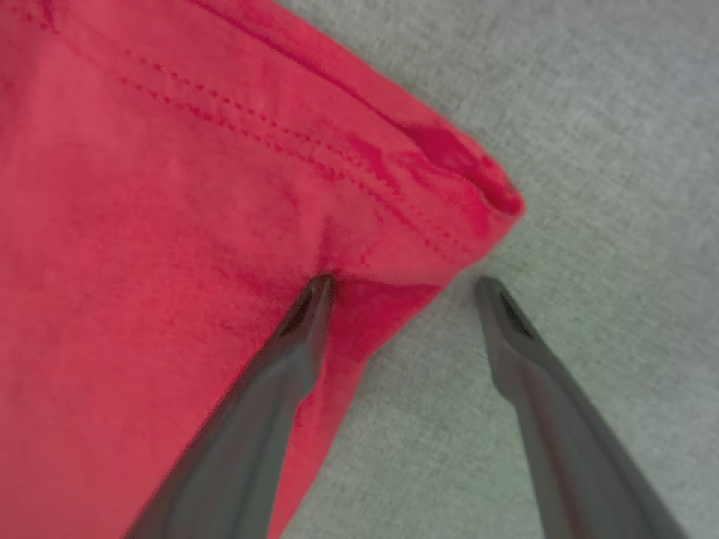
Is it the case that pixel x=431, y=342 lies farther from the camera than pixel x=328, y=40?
yes

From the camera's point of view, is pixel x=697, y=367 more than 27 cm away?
no

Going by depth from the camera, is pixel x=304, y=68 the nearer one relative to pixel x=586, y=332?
yes

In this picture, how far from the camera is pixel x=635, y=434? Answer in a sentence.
The distance between the lens and pixel x=635, y=434 is 12.6 cm.

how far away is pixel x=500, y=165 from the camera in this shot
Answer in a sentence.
In camera coordinates, pixel x=500, y=165 has a depth of 9.6 cm.

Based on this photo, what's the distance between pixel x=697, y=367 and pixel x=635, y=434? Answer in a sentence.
A straight line from pixel x=697, y=367 to pixel x=635, y=434 would be 3.4 cm long.

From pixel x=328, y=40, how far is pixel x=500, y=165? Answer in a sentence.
Measured point to point, pixel x=328, y=40 and pixel x=500, y=165 are 5.3 cm apart.

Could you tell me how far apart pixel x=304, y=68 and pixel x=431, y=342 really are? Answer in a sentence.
The distance from pixel x=304, y=68 to pixel x=431, y=342 is 8.4 cm.

